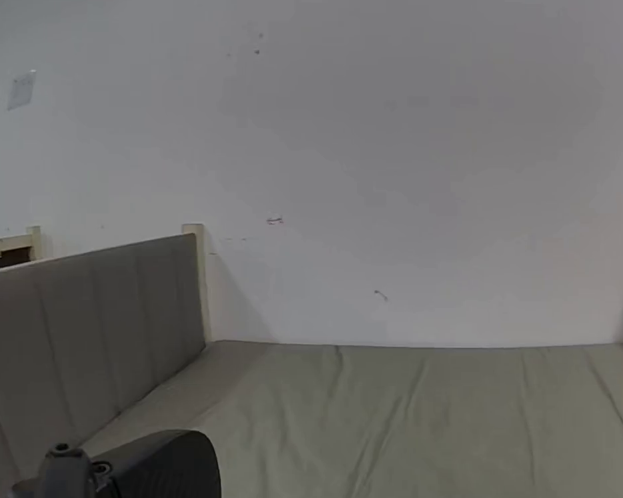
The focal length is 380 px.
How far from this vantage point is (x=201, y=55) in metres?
1.187

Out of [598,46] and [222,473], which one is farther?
[598,46]

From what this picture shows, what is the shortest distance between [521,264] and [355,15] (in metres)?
0.938

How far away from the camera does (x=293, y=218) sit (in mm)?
1166

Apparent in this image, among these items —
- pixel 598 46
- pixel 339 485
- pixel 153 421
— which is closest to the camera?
pixel 339 485

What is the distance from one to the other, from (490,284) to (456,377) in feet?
1.072

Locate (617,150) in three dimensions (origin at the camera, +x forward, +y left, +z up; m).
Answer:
(0.884, -0.926, 0.329)

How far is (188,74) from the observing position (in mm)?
1206

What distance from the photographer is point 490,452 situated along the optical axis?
0.560 m

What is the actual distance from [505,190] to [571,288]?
1.265ft

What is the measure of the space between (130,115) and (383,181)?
95.3 centimetres

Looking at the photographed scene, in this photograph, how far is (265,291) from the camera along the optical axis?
121.5cm

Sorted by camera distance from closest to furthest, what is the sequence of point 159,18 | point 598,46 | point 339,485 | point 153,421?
point 339,485, point 153,421, point 598,46, point 159,18

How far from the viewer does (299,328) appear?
3.942 ft

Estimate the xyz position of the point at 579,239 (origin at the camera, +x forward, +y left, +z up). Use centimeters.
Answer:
(95.5, -80.8, 3.4)

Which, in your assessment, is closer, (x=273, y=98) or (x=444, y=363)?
(x=444, y=363)

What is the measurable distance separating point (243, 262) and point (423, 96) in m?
0.750

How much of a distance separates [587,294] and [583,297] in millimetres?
18

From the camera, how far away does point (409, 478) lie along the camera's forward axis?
0.530 m

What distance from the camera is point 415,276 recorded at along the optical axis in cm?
109.4

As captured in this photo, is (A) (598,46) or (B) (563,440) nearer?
(B) (563,440)

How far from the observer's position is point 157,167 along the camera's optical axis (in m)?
1.267

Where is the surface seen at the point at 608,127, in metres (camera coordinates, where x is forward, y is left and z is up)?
(0.883, -0.893, 0.403)
